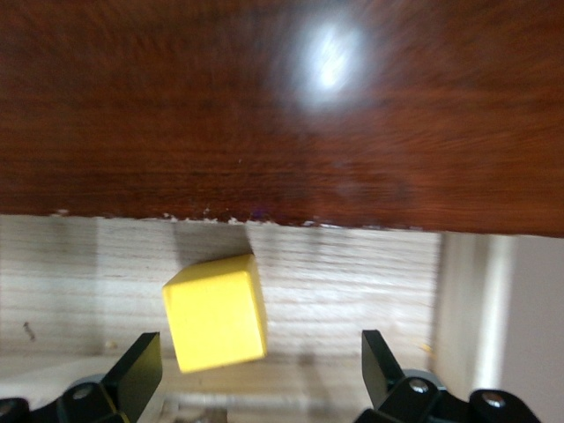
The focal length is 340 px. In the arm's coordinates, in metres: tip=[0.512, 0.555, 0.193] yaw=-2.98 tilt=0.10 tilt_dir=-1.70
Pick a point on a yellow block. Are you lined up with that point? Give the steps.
Yellow block: pixel (214, 304)
Where the gripper would land: (262, 323)
Gap right in the image ≈ -0.025 m
Gap up in the image ≈ 0.012 m
Image right, in the arm's axes = (cos(yaw), sin(yaw)) = (cos(-2.98), sin(-2.98)) = (-0.987, -0.161)
Image up, in the arm's axes = (-sin(yaw), cos(yaw)) = (0.161, -0.987)
Move = gap right * image right + gap up * image up = -0.025 * (-0.987, -0.161) + 0.012 * (0.161, -0.987) = (0.027, -0.008) m
New position = tip + move = (0.512, 0.555) + (0.027, -0.008) = (0.539, 0.547) m
Distance to move = sqrt(0.027^2 + (-0.008)^2) = 0.028 m
Lined up (within 0.02 m)? 0.028 >= 0.02, so no
